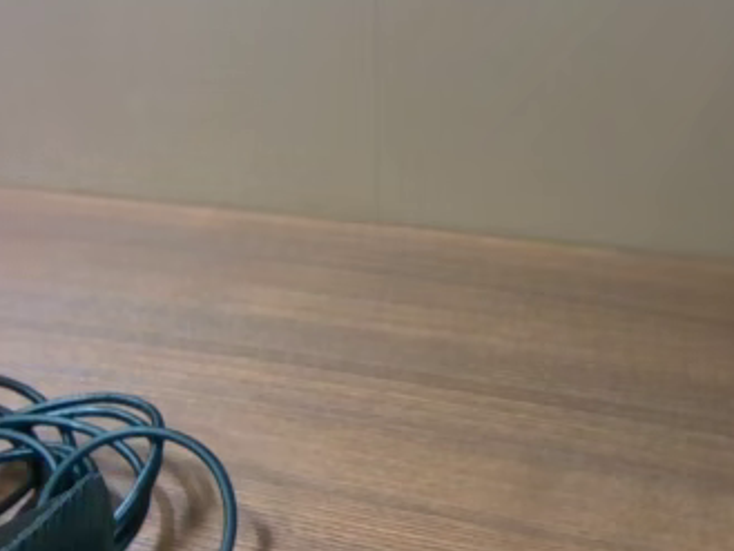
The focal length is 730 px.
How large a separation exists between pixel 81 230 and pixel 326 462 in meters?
0.40

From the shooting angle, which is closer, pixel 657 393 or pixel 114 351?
pixel 657 393

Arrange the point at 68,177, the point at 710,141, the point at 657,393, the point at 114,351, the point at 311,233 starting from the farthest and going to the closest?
the point at 68,177 → the point at 311,233 → the point at 710,141 → the point at 114,351 → the point at 657,393

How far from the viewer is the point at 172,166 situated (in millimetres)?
714

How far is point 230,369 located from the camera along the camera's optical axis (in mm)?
467

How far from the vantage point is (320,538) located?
1.105ft

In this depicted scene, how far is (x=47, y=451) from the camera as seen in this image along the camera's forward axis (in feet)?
1.21

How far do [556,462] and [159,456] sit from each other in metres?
0.20

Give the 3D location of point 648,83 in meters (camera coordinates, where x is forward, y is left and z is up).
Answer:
(0.536, -0.219, 0.150)

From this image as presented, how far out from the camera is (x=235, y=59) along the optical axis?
644mm

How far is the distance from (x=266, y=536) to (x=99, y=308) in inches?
10.51

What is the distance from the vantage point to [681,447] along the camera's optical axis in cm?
37.1

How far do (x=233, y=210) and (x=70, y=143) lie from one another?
17.7 centimetres

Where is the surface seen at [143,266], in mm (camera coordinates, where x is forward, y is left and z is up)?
(603, 174, 7)

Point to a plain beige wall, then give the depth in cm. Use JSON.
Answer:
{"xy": [474, 43], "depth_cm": 56.8}

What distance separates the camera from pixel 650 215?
580 millimetres

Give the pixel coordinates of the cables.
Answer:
(36,462)

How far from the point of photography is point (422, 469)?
373 millimetres
